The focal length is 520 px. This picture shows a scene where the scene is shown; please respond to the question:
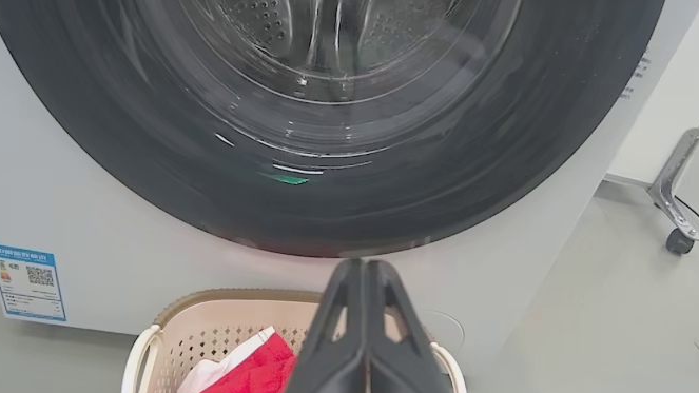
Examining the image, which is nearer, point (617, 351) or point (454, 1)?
point (454, 1)

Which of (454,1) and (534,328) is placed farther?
(534,328)

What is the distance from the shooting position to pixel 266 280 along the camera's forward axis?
53.7 centimetres

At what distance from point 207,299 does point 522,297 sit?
0.330m

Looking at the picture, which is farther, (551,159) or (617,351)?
(617,351)

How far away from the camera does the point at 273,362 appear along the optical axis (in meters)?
0.472

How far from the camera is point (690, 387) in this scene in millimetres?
768

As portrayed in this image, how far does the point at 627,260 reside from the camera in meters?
1.007

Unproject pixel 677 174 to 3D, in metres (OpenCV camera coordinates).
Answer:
(0.764, -0.049, 1.177)

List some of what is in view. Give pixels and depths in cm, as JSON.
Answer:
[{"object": "door", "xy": [610, 24], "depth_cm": 35.1}]

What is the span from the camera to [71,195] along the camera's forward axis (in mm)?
474

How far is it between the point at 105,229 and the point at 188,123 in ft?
0.528

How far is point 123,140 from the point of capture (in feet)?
1.336

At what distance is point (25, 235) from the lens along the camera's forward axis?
1.653 ft

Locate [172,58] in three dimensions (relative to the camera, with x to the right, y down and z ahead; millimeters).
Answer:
(-142, -110, 414)

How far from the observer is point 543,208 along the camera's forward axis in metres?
0.487

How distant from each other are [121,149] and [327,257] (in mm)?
197

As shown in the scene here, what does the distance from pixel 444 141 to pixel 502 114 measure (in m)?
0.051
